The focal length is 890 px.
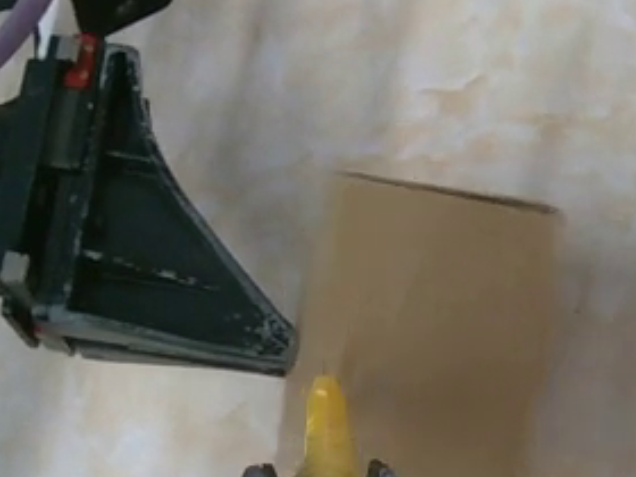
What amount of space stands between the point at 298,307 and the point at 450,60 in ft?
0.38

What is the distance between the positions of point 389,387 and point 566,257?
11.9 centimetres

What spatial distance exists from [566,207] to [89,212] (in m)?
0.16

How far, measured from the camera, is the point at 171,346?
11.68 inches

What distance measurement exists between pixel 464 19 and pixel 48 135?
16.4cm

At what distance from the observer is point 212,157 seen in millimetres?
416

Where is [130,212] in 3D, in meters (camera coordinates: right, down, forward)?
(-0.063, -0.008, 0.310)

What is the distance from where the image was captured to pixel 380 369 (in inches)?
8.64

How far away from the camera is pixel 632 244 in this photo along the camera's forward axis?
0.982 ft

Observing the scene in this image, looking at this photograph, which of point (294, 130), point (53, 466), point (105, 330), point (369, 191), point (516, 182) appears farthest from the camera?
point (53, 466)

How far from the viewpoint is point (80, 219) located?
294mm

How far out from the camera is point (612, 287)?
30.0 cm

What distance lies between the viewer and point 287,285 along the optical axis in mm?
377

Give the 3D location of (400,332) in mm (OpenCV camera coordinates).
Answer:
(21, 24, 221)

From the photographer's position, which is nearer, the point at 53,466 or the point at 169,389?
the point at 169,389

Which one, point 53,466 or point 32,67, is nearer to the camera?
point 32,67

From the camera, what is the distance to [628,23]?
1.050 ft

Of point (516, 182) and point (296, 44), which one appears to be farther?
point (296, 44)

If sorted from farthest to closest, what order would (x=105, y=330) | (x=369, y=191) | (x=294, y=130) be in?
(x=294, y=130), (x=105, y=330), (x=369, y=191)

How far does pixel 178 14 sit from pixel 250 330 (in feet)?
0.67

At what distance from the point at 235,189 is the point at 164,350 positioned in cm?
12.0

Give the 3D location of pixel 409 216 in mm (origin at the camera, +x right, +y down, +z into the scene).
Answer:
(23, -5, 227)

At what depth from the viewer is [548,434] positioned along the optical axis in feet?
0.98
